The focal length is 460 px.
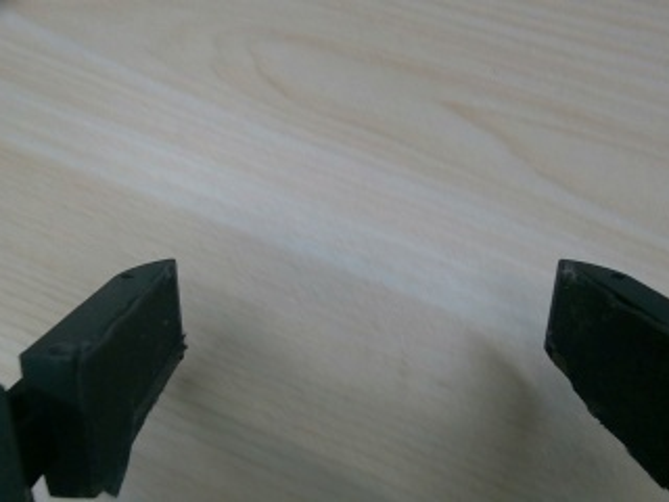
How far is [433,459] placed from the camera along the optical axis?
0.10 m

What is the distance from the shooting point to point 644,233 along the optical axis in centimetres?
13.0

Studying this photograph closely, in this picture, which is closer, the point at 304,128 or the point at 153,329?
the point at 153,329

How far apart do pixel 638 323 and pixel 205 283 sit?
9.2 cm

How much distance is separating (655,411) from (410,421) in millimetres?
49

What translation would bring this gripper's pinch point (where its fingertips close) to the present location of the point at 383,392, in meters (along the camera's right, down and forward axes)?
(0.005, 0.026, -0.006)

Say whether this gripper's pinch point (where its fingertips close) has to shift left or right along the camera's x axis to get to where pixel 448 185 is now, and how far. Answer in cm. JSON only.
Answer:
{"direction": "right", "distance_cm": 2.7}

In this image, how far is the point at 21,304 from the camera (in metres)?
0.11

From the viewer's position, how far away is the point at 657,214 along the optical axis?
0.437 ft

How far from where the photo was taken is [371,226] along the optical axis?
0.13 m

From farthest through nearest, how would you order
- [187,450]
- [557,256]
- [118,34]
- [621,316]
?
[118,34] > [557,256] > [187,450] > [621,316]

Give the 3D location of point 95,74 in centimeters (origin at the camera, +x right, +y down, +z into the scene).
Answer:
(-7.8, -5.8, 14.6)

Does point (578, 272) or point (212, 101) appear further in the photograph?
point (212, 101)

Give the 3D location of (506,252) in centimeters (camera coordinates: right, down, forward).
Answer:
(4.7, 0.0, 12.5)

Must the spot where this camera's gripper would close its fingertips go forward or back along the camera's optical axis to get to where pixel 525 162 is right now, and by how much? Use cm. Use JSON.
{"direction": "forward", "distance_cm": 2.7}

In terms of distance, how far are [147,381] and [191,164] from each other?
0.07 m

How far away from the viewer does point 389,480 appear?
98 mm

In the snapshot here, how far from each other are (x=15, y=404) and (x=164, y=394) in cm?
4.5

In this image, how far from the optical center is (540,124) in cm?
14.7

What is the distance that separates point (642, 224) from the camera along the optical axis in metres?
0.13

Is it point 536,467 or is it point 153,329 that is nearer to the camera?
point 153,329

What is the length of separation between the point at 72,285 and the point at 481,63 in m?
0.15

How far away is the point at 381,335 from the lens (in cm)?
11.2

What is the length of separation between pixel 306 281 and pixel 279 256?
0.01 metres

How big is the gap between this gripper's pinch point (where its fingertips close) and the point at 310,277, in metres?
0.01

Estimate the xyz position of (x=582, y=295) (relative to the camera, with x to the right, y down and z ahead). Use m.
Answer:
(0.045, 0.008, 0.083)

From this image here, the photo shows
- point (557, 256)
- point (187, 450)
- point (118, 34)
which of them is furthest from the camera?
point (118, 34)
